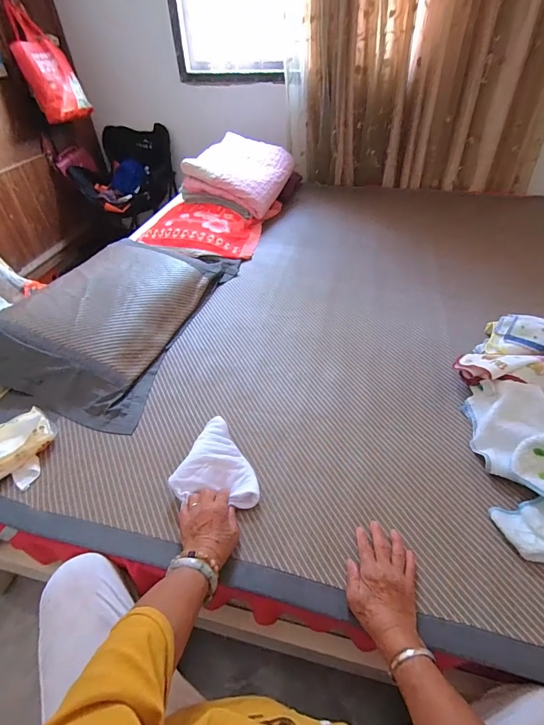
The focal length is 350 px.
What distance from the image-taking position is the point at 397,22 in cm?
136.8

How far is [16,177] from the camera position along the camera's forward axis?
1631mm

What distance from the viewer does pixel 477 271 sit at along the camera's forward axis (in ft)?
3.95

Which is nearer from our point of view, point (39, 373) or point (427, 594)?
point (427, 594)

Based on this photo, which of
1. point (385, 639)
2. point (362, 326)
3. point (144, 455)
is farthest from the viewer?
point (362, 326)

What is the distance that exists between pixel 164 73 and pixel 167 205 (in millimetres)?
843

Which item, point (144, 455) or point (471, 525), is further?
point (144, 455)

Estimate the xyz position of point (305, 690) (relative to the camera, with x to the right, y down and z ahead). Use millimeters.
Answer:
(71, 706, 760)

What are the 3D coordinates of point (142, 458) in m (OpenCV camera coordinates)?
(-0.254, 0.190, 0.694)

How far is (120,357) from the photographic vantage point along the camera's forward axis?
2.707ft

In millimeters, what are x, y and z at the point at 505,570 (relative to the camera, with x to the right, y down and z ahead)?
(358, 319, 541)

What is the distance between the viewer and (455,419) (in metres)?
0.74

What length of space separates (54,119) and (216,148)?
75.6 centimetres

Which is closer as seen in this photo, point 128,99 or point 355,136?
point 355,136

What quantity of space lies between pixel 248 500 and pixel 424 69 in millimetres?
1817

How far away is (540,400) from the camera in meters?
0.71

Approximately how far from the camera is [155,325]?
88.8cm

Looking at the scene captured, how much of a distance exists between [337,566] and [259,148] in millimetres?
1685

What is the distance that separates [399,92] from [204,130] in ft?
3.34

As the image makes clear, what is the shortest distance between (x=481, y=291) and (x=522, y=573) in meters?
0.83

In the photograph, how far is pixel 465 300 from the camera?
1054mm

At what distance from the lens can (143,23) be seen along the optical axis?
5.554 ft

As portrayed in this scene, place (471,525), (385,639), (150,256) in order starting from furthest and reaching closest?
(150,256) > (471,525) > (385,639)
